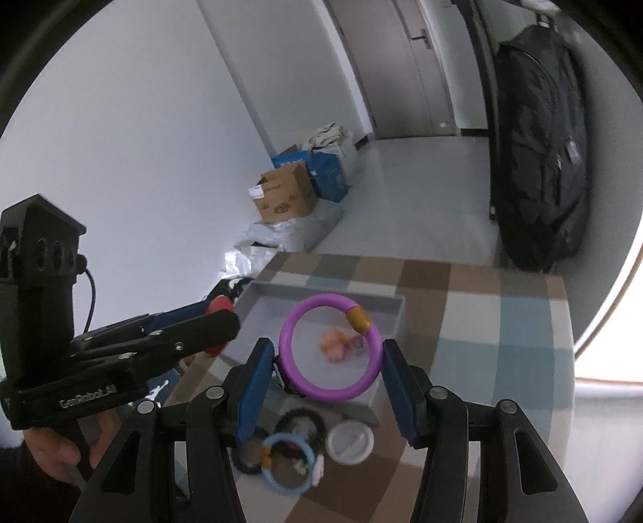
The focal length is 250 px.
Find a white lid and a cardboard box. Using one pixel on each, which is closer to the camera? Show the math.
White lid: pixel (351, 440), depth ≈ 18.0 cm
Cardboard box: pixel (284, 195), depth ≈ 110.3 cm
Comparison: 18.0 < 110.3
Answer: white lid
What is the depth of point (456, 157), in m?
1.48
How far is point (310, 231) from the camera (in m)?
1.13
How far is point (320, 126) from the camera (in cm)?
162.2
